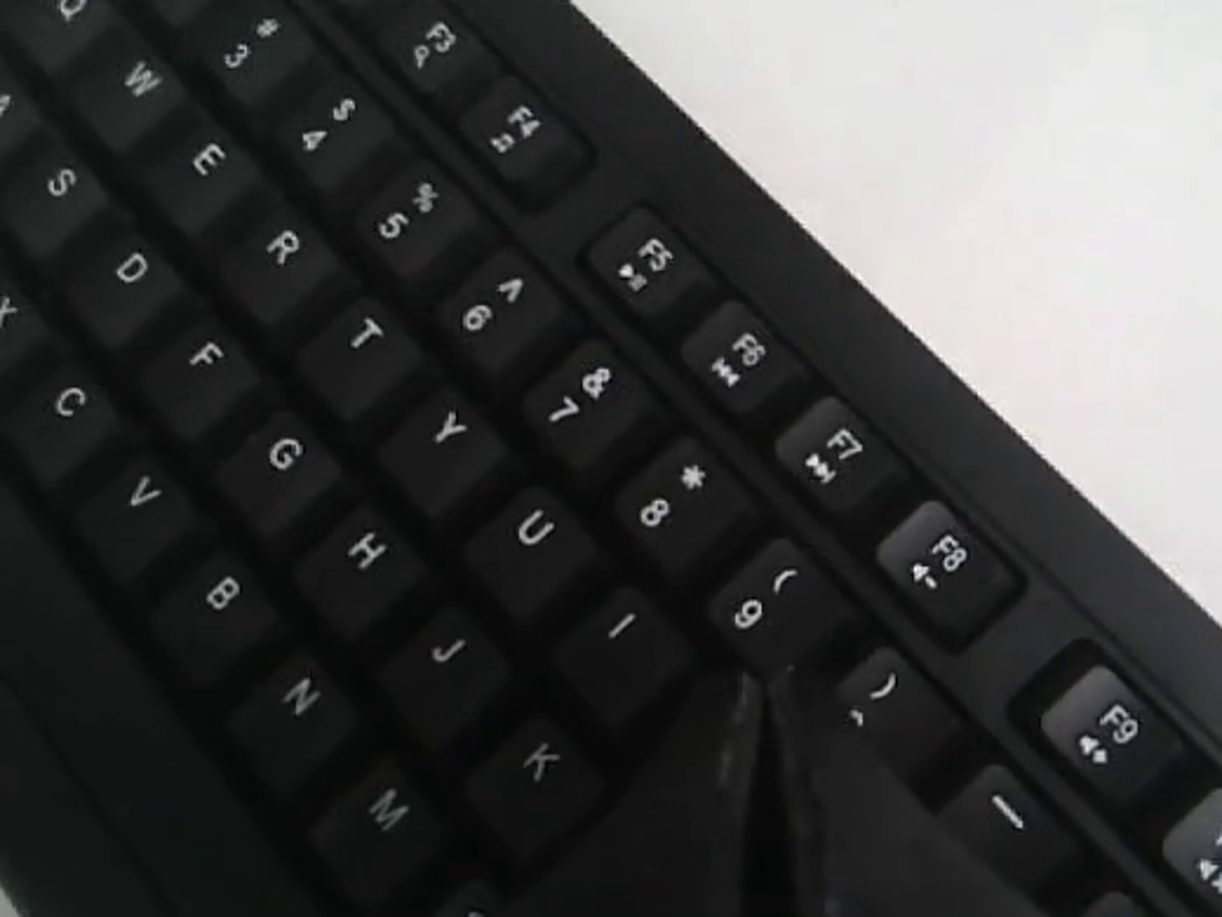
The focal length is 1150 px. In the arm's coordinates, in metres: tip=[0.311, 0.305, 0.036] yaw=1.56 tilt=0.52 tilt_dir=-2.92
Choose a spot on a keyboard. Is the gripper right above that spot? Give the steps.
Keyboard: pixel (445, 415)
Going straight down, the gripper lands at: (781, 794)
Error right in the image: about -0.046 m
Error up in the image: about 0.049 m
Image right, in the arm's axes = (cos(yaw), sin(yaw)) = (cos(1.56), sin(1.56)) = (0.011, 1.000)
Image up, in the arm's axes = (-sin(yaw), cos(yaw)) = (-1.000, 0.011)
Move = error right * image right + error up * image up = -0.046 * (0.011, 1.000) + 0.049 * (-1.000, 0.011) = (-0.050, -0.045) m
Goal = tip + move = (0.311, 0.305) + (-0.050, -0.045) = (0.261, 0.260) m
Distance to move = sqrt((-0.050)^2 + (-0.045)^2) = 0.067 m
Lined up (within 0.02 m)? 0.067 >= 0.02, so no
